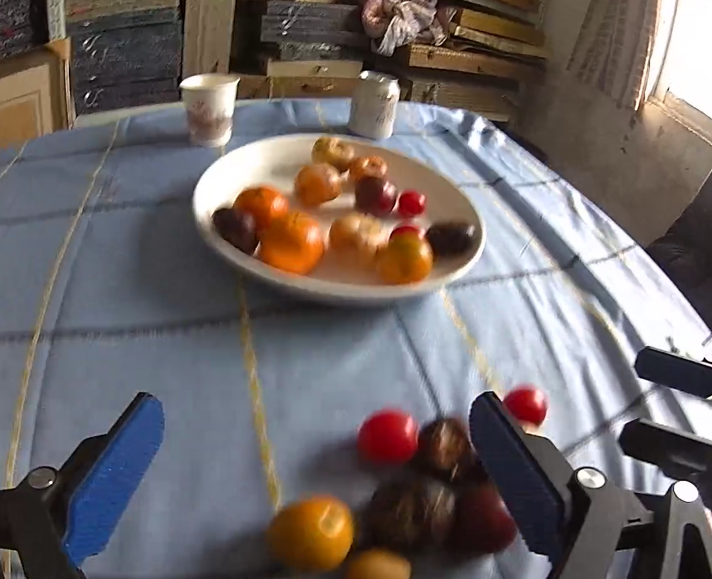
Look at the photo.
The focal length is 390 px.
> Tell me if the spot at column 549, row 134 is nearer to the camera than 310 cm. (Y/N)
Y.
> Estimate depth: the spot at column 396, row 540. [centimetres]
Maybe 14.9 cm.
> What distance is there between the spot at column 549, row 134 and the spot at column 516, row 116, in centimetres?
approx 17.7 cm
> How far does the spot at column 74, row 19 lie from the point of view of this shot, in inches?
Depth: 29.9 in.
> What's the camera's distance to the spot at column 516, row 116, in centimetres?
That's 159.1 cm.
